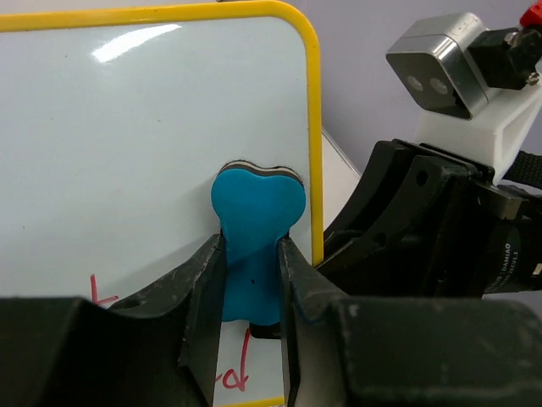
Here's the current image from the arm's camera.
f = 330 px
how far away is the blue bone-shaped eraser at (254, 232) from the board at (144, 136)
Tell me briefly.

Around 2.4 inches, point to point.

how far away is the point at (158, 249) from the point at (351, 37)
Tell me briefly.

Around 21.2 inches, point to point.

how far away is the point at (398, 240) from the point at (302, 272)
Tell me briefly.

Around 2.5 inches, point to point.

how far away is the point at (33, 110) from the point at (144, 26)
Tell me briefly.

Around 2.3 inches, point to point.

Looking at this photo, is the board at (144, 136) or the point at (302, 272) farther from where the picture was taken? Tell me briefly.

Probably the board at (144, 136).

is the camera less than 12 inches away from the point at (33, 110)

yes

Tell me if the blue bone-shaped eraser at (254, 232) is farther away than the point at (351, 37).

no

Would you say the point at (398, 240) lies more than 9 inches from where the camera is?

no

